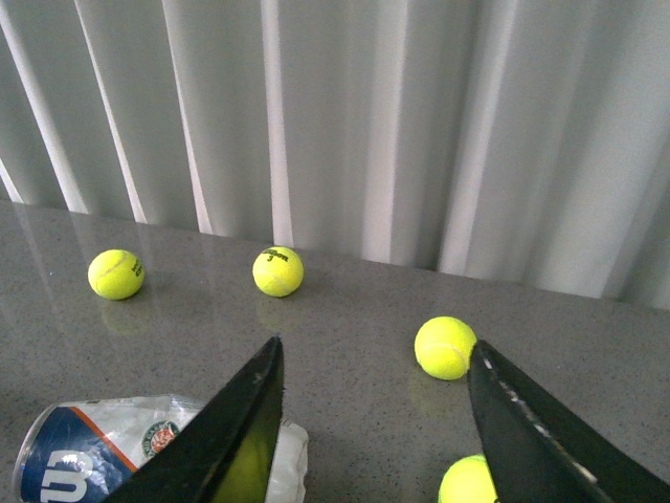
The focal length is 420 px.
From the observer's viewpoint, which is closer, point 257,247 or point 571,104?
point 571,104

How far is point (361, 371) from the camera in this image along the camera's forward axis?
0.468 meters

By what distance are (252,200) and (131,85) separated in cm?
24.9

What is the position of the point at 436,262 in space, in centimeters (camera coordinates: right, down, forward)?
(16.4, 1.0, 67.9)

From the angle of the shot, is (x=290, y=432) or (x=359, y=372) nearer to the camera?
(x=290, y=432)

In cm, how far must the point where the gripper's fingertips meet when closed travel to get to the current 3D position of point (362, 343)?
41.8

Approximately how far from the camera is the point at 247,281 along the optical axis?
0.618m

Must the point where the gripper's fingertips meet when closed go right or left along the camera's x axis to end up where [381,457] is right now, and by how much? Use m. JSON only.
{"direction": "right", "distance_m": 0.034}

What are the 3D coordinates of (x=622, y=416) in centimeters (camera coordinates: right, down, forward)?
(29.4, 16.4, 42.3)

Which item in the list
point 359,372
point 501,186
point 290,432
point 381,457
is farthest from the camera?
point 501,186

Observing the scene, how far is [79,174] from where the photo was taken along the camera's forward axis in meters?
0.752

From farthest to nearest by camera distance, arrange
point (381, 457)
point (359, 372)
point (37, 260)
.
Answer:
point (37, 260), point (359, 372), point (381, 457)

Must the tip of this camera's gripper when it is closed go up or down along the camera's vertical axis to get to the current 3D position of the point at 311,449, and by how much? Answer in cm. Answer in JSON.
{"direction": "down", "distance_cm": 15.6}

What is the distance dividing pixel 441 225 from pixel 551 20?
11.62 inches

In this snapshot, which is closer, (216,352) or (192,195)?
(216,352)

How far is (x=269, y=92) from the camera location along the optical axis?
55.6 cm

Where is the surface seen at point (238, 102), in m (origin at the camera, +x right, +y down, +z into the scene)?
(-0.144, -0.229, 0.615)

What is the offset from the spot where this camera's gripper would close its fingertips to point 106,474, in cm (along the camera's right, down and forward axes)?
(-16.1, 12.3, 17.5)

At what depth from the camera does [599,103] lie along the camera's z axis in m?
0.498

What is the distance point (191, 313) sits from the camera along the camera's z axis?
0.549 metres

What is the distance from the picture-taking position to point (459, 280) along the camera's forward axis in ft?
2.085

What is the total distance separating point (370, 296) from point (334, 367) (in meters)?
0.149

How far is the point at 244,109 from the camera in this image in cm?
62.0

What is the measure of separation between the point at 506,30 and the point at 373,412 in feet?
1.452

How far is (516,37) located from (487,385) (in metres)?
0.497

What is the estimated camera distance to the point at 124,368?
18.27 inches

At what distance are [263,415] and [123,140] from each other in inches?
27.33
